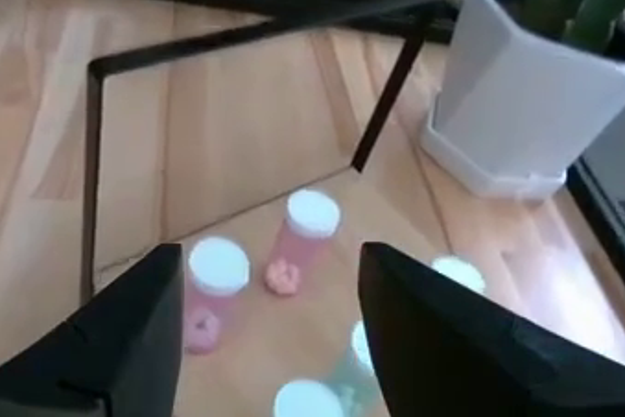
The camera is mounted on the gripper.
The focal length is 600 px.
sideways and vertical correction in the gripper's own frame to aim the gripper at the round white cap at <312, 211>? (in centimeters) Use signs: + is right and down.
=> [3.0, 6.3]
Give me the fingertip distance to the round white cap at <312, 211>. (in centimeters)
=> 18.3
